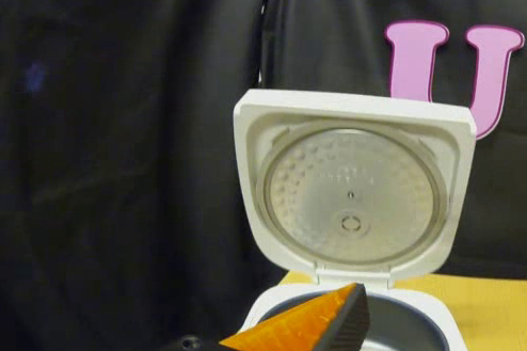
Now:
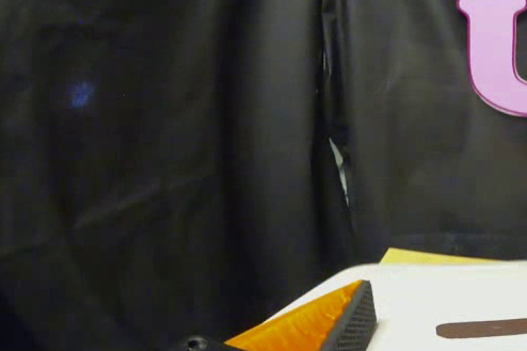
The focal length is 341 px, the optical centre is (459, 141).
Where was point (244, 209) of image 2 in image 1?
[175, 206]
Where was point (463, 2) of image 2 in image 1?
[390, 31]
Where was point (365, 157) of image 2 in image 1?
hidden
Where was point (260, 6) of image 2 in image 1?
[209, 20]
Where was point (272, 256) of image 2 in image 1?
[197, 249]
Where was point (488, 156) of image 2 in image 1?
hidden
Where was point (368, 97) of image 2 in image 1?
hidden
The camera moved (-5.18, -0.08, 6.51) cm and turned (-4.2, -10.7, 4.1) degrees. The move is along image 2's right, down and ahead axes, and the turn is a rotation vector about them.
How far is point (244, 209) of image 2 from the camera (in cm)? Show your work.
Match in image 1: (175, 206)
Lens distortion: too large to triangulate
Depth by eye ~ 53.2 cm
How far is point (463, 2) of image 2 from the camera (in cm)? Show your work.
Match in image 1: (390, 31)
Lens distortion: too large to triangulate
Depth by eye ~ 64.0 cm
